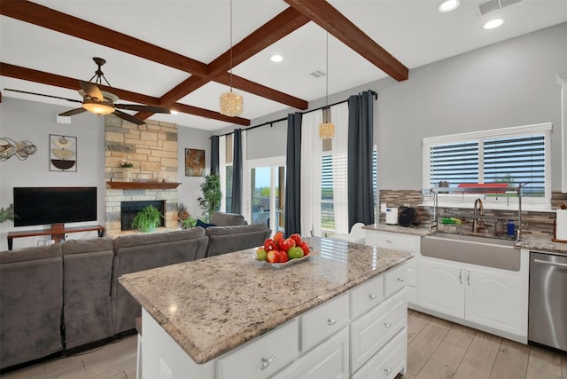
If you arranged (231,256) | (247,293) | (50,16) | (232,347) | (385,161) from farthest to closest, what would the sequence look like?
(385,161)
(50,16)
(231,256)
(247,293)
(232,347)

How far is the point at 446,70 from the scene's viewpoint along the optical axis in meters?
3.43

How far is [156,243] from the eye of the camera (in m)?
2.60

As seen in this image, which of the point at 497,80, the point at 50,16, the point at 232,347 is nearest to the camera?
the point at 232,347

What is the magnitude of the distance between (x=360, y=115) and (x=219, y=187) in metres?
4.53

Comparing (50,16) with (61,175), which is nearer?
(50,16)

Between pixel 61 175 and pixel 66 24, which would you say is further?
pixel 61 175

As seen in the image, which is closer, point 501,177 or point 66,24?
point 66,24

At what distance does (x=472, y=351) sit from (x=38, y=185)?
7.19m

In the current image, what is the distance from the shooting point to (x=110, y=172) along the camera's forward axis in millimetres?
5969

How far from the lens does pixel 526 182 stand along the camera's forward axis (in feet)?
9.17

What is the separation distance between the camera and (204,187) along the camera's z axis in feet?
24.1

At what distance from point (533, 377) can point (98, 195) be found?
720cm

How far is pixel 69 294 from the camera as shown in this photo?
2.22 metres

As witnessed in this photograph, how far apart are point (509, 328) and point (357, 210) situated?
2.17 meters

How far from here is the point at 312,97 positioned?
4953 mm

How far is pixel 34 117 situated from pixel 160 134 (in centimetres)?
232

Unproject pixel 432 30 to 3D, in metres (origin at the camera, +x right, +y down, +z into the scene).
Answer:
(1.58, -1.68, 2.84)

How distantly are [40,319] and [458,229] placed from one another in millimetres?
4223

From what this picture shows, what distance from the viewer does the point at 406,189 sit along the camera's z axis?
3781 millimetres

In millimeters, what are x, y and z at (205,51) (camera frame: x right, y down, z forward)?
(-962, -1715, 3336)

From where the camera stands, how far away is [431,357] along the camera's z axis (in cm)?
229

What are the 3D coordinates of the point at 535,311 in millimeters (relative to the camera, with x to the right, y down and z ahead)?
(2183, 1059, 2328)
